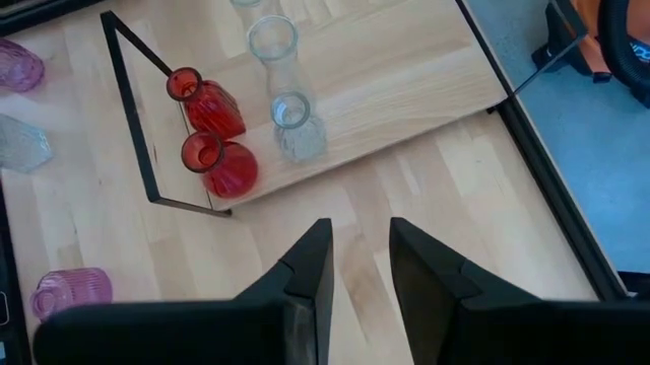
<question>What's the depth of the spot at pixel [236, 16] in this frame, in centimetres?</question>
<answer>51.5 cm</answer>
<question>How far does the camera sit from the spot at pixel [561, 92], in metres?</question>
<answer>1.328 m</answer>
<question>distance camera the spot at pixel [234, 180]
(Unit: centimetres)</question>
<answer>37.0 cm</answer>
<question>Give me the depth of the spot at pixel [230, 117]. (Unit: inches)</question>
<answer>15.5 in</answer>
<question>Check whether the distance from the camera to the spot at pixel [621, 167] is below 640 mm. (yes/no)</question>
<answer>No</answer>
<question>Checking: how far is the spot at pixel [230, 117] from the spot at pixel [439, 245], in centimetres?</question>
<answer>35.2 cm</answer>
